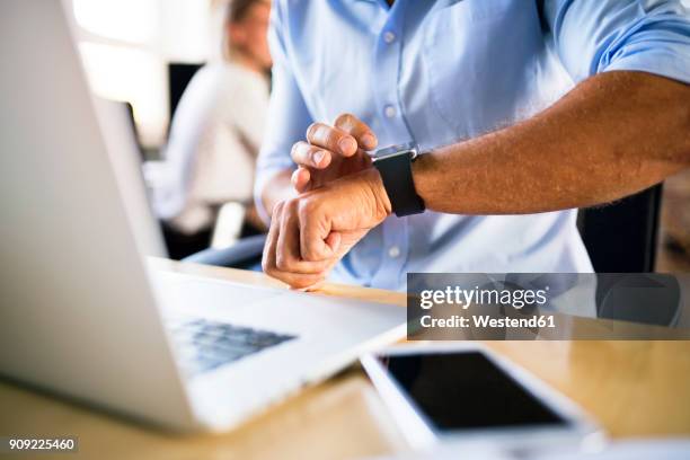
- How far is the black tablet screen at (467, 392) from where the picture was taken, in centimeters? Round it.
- Roughly 57 cm from the viewpoint.
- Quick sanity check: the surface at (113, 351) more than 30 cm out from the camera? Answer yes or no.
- yes
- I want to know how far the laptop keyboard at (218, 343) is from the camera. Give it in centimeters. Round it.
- Roughly 64 cm.
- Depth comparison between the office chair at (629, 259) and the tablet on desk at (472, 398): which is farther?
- The office chair is the farther one.
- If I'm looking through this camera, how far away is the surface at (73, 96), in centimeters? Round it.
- Around 49 cm.
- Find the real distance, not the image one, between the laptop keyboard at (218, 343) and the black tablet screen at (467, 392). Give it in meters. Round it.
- That's roughly 0.21 m.
